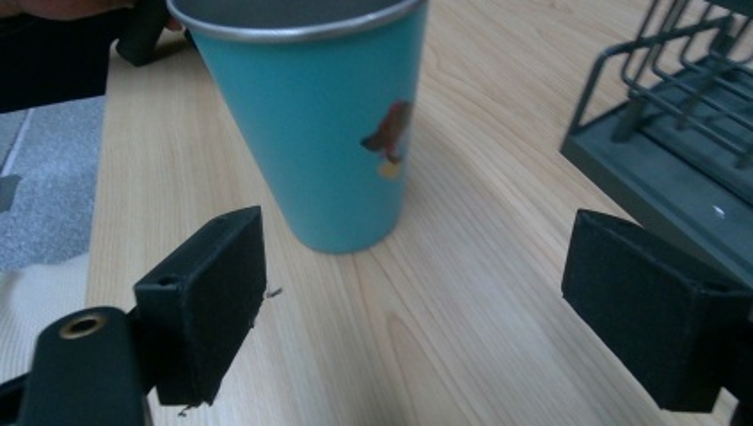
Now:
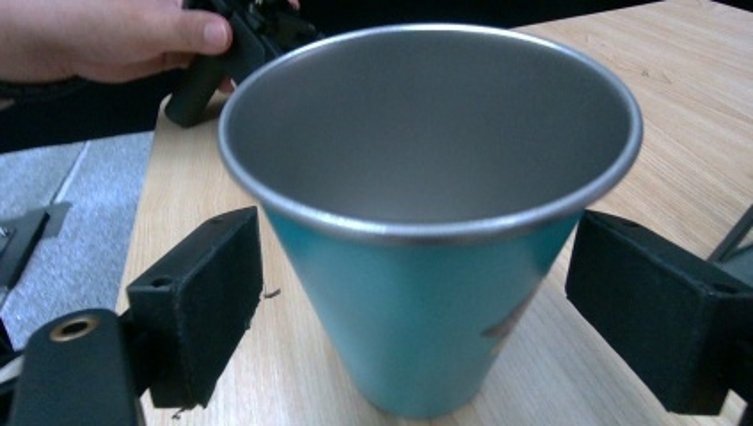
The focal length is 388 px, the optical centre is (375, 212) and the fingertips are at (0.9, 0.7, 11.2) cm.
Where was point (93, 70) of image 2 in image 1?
[41, 7]
